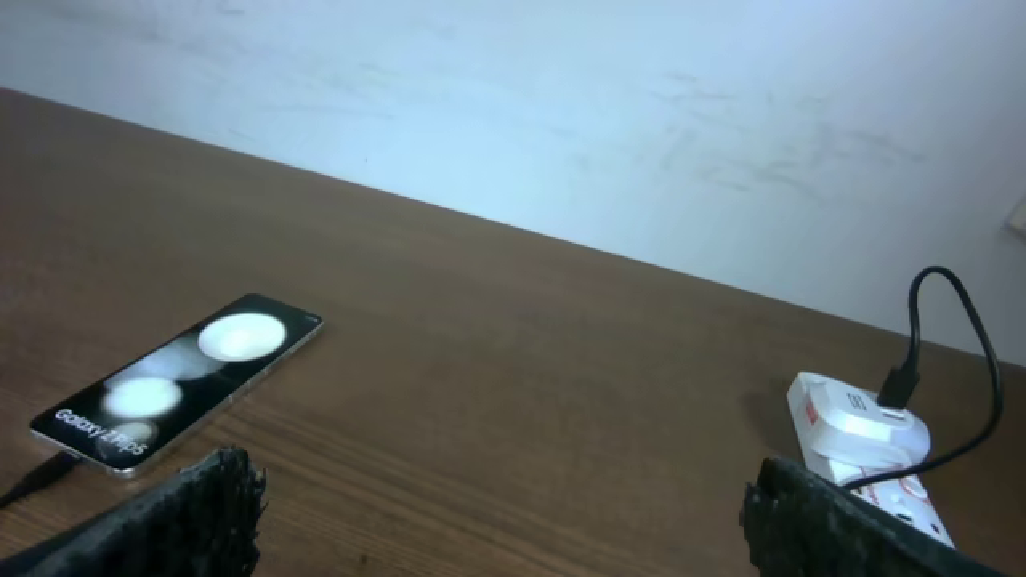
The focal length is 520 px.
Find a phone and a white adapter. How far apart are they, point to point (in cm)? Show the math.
Phone: pixel (119, 422), depth ≈ 28.4 cm
White adapter: pixel (863, 439), depth ≈ 32.3 cm
Difference across the image ≈ 43.8 cm
Depth difference = 32.3 - 28.4 = 3.9 cm
Total distance = sqrt(difference across the image^2 + depth difference^2) = sqrt(43.8^2 + 3.9^2) = 44.0 cm
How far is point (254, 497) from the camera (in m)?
0.10
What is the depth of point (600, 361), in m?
0.43
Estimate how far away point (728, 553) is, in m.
0.29
